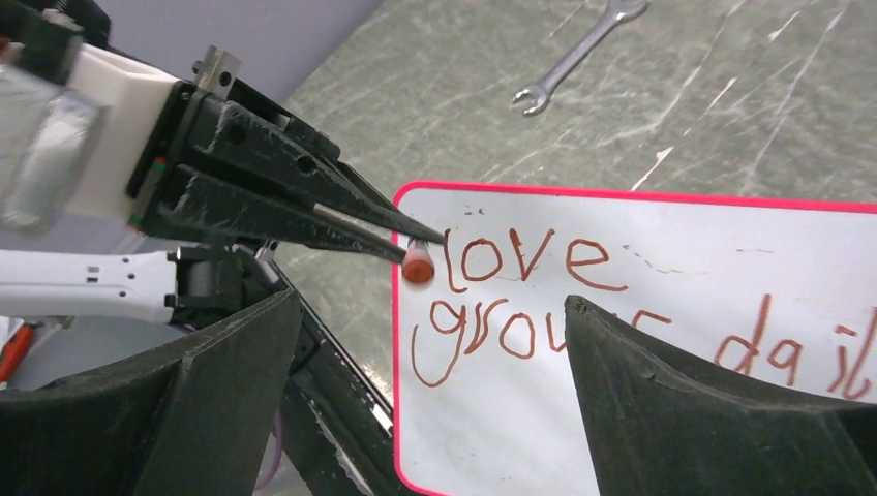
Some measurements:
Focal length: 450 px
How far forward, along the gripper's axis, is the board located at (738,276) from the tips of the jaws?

About 9.8 cm.

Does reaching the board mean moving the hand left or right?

Right.

